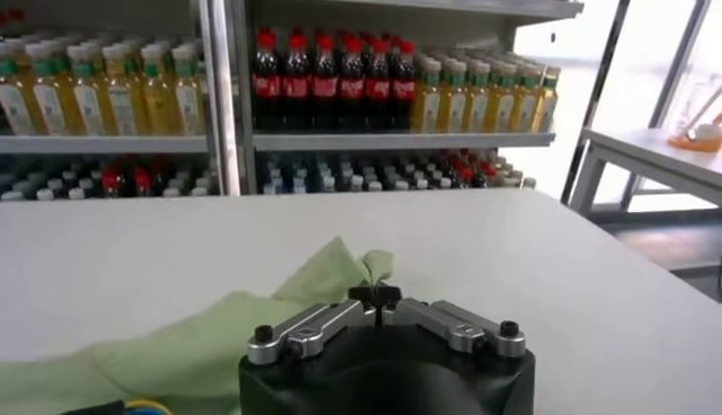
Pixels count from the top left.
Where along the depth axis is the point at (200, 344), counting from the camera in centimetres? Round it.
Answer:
24
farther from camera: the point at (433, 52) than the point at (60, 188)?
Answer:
yes
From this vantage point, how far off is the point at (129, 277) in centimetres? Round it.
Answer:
30
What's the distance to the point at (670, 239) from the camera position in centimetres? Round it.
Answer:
209
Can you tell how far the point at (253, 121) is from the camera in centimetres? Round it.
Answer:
95
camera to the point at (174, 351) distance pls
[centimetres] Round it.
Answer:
23
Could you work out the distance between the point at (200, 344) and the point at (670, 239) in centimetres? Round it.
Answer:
262
